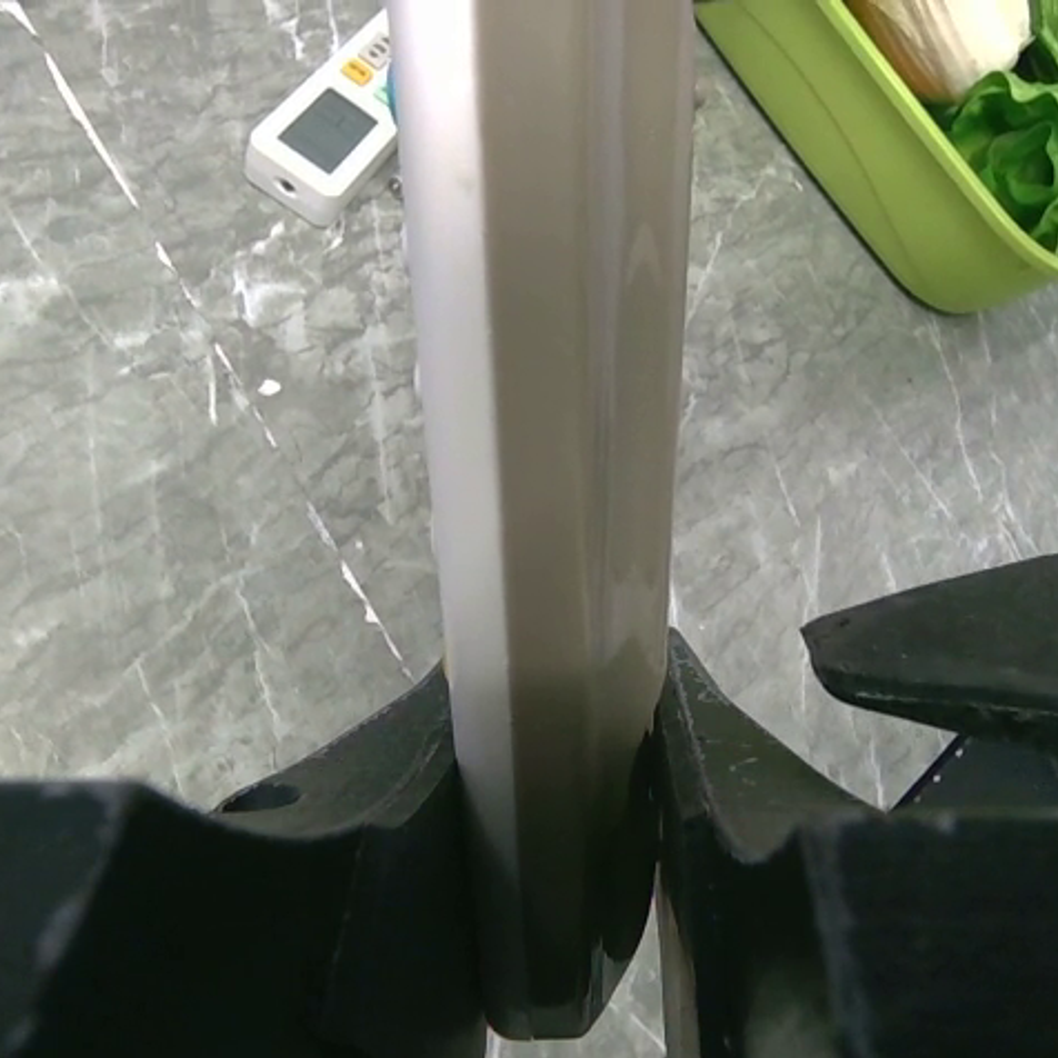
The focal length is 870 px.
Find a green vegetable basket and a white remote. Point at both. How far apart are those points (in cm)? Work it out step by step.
Green vegetable basket: pixel (807, 61), depth ≈ 44.8 cm
White remote: pixel (312, 154), depth ≈ 31.0 cm
Offset across the image ≈ 23.5 cm
Depth offset = 44.8 - 31.0 = 13.8 cm
Total distance = √(offset across the image² + depth offset²) = √(23.5² + 13.8²) = 27.3 cm
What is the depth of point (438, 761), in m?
0.087
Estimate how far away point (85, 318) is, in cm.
26.9
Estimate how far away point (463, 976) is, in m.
0.092
